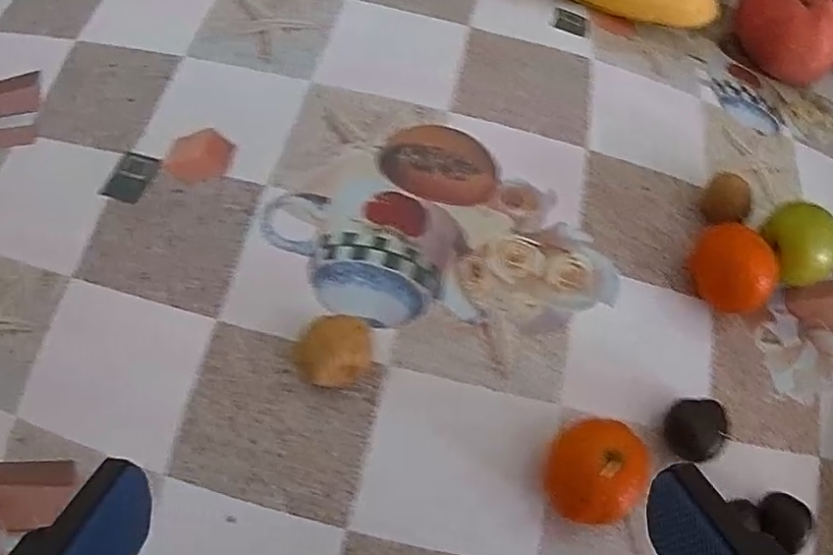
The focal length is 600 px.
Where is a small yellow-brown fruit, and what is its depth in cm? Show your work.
Location: (331, 356)
Endpoints: (293, 351), (370, 351)
Size in pixels = 370 - 293 = 77 px
Physical size: about 2.6 cm
Depth = focal length * physical size / size in pixels = 600 * 2.6 / 77 = 20.3 cm
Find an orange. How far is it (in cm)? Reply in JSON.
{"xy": [735, 271], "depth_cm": 21.5}
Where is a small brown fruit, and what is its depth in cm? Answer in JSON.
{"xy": [724, 200], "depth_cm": 24.0}
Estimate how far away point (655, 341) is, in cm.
23.0
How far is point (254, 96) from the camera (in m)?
0.26
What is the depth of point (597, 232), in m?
0.25
